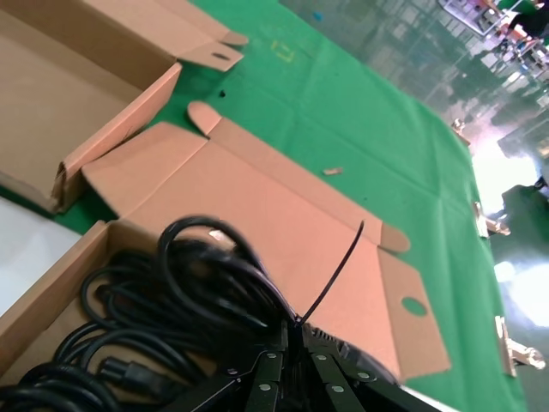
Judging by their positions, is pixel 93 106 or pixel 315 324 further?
pixel 93 106

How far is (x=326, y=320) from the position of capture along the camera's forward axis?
25.8 centimetres

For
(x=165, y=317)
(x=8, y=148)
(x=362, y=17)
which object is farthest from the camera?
(x=362, y=17)

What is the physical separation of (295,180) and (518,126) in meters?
4.588

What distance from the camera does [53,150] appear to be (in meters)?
0.277

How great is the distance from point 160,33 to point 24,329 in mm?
325

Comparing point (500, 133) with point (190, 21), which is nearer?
point (190, 21)

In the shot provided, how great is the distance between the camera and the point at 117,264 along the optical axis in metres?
0.230

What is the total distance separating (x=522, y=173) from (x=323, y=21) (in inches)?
91.98

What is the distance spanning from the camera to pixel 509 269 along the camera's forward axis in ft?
7.069

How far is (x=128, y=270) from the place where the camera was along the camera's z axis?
22.9cm

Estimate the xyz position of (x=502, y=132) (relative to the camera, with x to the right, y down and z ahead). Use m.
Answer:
(2.389, -0.799, 3.517)

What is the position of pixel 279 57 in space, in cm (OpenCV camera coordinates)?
(0.5, -24.5, 54.3)

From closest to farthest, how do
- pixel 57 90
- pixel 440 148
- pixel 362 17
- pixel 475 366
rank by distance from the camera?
pixel 57 90
pixel 475 366
pixel 440 148
pixel 362 17

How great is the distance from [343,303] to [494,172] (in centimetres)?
319.9

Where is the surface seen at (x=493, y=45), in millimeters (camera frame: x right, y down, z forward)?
(3335, -2502, 5097)

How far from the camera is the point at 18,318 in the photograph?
165mm

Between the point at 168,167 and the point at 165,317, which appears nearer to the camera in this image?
the point at 165,317

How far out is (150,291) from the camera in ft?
0.755

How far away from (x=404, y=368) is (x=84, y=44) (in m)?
0.425

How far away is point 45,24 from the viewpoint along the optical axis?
33.5 cm

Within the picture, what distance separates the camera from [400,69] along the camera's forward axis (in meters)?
3.017

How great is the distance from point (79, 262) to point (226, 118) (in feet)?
0.841
